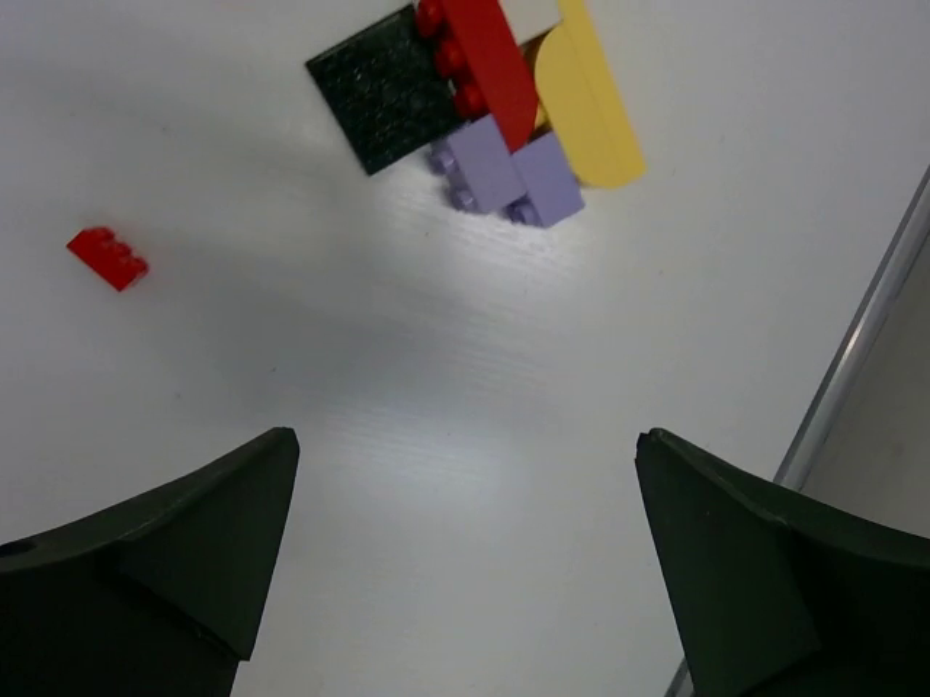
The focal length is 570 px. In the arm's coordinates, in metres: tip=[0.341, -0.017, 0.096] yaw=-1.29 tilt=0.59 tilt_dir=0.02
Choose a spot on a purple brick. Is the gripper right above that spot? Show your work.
Purple brick: pixel (554, 199)
Where the gripper would land: (421, 332)
Error right in the picture ≈ 0.050 m
Error up in the picture ≈ 0.058 m
Picture right, in the arm's axes = (cos(yaw), sin(yaw)) = (cos(-1.29), sin(-1.29)) = (0.277, -0.961)
Picture up, in the arm's axes = (-sin(yaw), cos(yaw)) = (0.961, 0.277)
Move = error right × picture right + error up × picture up = 0.050 × (0.277, -0.961) + 0.058 × (0.961, 0.277) = (0.070, -0.032) m
Target = tip + move = (0.341, -0.017) + (0.070, -0.032) = (0.411, -0.049) m
Length of the move = √(0.070² + (-0.032)²) = 0.077 m
Lined up (within 0.02 m)? 0.077 ≥ 0.02, so no
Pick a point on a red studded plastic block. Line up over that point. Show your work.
Red studded plastic block: pixel (111, 257)
Where the gripper would land: (421, 332)
Error right in the picture ≈ -0.117 m
Error up in the picture ≈ 0.038 m
Picture right, in the arm's axes = (cos(yaw), sin(yaw)) = (cos(-1.29), sin(-1.29)) = (0.277, -0.961)
Picture up, in the arm's axes = (-sin(yaw), cos(yaw)) = (0.961, 0.277)
Move = error right × picture right + error up × picture up = -0.117 × (0.277, -0.961) + 0.038 × (0.961, 0.277) = (0.004, 0.123) m
Target = tip + move = (0.341, -0.017) + (0.004, 0.123) = (0.345, 0.106) m
Length of the move = √(0.004² + 0.123²) = 0.123 m
Lined up before moving (within 0.02 m)? 0.123 ≥ 0.02, so no
